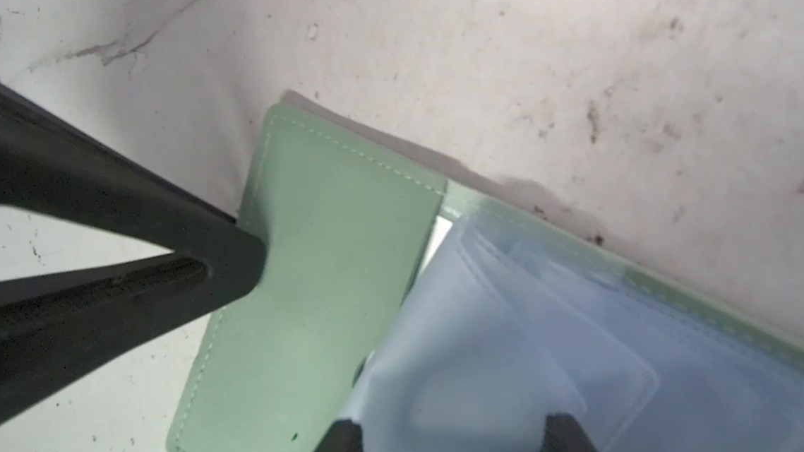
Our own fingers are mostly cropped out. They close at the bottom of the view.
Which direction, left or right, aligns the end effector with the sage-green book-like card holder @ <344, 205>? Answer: Left.
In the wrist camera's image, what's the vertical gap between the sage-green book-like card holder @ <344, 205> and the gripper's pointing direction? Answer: 2.5 cm up.
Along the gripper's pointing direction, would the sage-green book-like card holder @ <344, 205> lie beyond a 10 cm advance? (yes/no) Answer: No.
